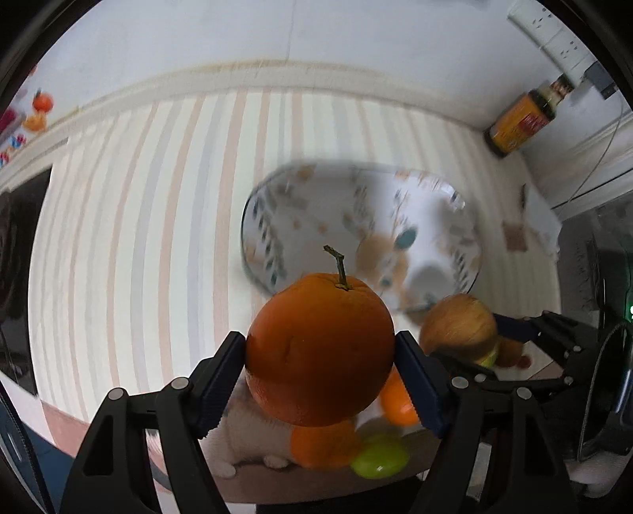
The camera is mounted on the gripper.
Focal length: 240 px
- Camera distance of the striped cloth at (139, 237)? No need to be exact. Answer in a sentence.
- The striped cloth at (139, 237) sits about 21 centimeters away.
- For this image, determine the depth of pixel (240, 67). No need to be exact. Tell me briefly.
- Roughly 23 centimeters.
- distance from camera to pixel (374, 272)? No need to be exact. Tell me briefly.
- 25 centimeters from the camera.
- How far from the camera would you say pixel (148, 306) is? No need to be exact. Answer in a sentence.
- I'd estimate 20 centimeters.
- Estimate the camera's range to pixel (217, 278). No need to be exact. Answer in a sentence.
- It's about 22 centimeters away.
